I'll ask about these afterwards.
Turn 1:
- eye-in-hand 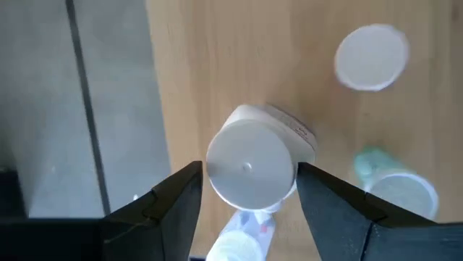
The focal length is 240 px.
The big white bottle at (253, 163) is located 1.2 cm from the end effector's fingertips.
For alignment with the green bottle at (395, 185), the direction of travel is right.
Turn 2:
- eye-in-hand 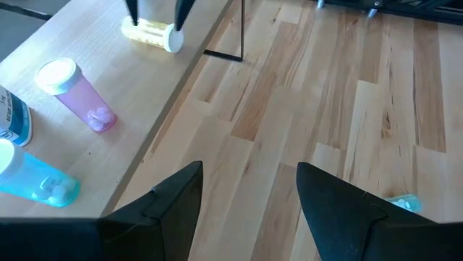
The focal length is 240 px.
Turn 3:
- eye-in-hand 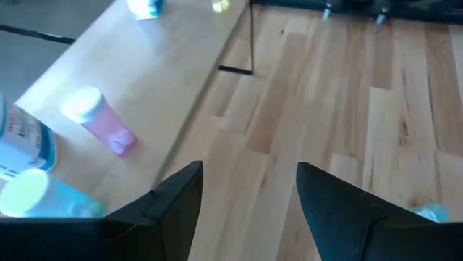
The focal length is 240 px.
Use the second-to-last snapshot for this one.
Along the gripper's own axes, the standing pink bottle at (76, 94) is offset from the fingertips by 12.0 cm left, 2.5 cm up and 6.5 cm forward.
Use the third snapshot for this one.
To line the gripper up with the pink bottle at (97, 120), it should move 10.8 cm left and 0.6 cm up.
